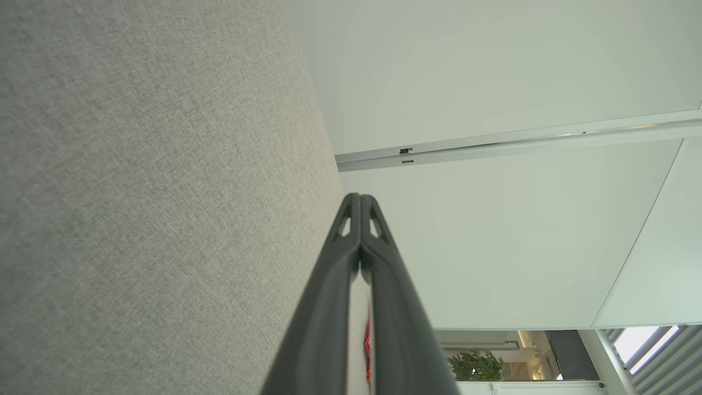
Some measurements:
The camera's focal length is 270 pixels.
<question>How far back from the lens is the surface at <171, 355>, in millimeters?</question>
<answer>142mm</answer>
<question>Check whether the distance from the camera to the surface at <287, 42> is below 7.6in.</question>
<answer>No</answer>
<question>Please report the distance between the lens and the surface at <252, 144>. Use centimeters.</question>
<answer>22cm</answer>
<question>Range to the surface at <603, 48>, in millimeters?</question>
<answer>515mm</answer>
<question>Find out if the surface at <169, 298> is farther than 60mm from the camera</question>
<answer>Yes</answer>
